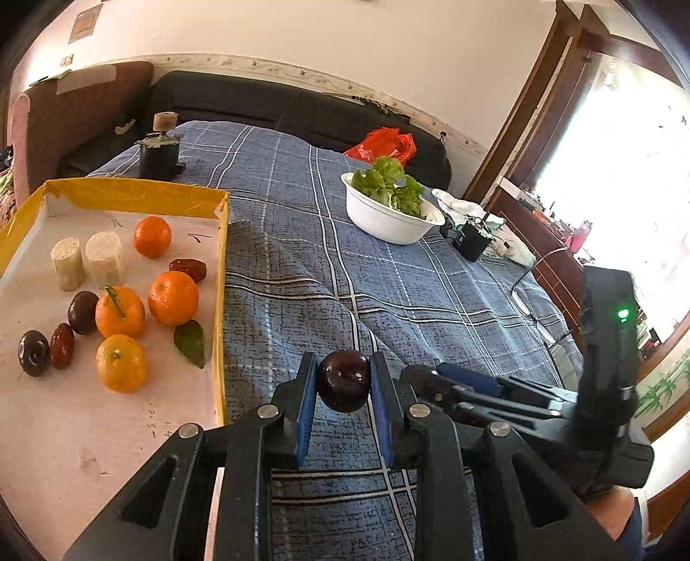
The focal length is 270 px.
Work out whether the spot at pixel 440,280 or the spot at pixel 414,326 is the more distant one.
That's the spot at pixel 440,280.
For the spot at pixel 527,427 and the spot at pixel 145,172, which is farther from the camera?
The spot at pixel 145,172, by depth.
The spot at pixel 414,326 and the spot at pixel 181,268: distance? A rough figure will do.
213 millimetres
Does the spot at pixel 525,178 or the spot at pixel 181,268 sit farther from the camera?
Farther: the spot at pixel 525,178
